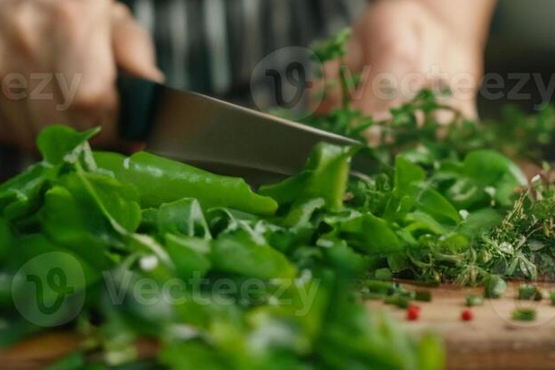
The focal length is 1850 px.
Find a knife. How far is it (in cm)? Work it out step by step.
Location: (217, 131)
Endpoints: (123, 110), (358, 147)
Size in the image = sqrt((358 - 123)^2 + (147 - 110)^2) = 238 px
Actual size: about 10.6 cm
Distance = focal length * actual size / size in the image = 1850 * 10.6 / 238 = 82.4 cm
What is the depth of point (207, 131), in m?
0.823
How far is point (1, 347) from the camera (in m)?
0.698
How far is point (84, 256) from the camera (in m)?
0.701
